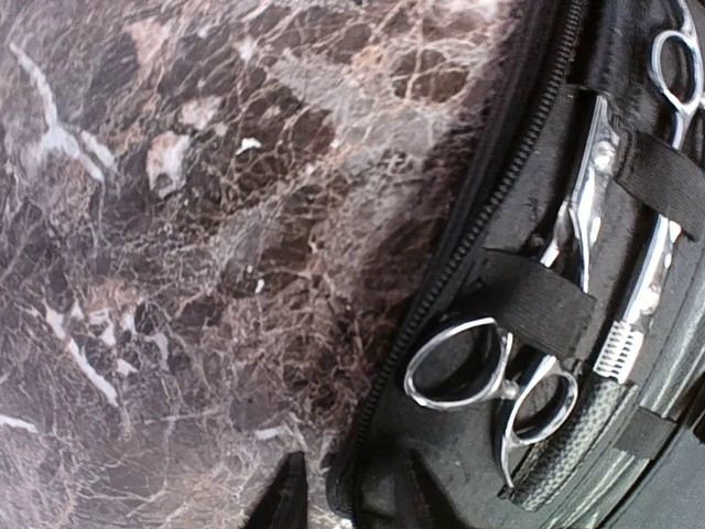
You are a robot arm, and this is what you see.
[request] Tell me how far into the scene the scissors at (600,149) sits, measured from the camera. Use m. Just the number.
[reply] 0.076
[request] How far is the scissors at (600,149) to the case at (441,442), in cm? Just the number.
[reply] 8.9
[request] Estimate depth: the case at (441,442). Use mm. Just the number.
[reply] 97
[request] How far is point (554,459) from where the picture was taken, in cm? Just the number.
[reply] 9.7
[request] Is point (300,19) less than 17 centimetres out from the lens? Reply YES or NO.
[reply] YES.
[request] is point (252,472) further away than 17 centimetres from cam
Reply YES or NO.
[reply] NO.
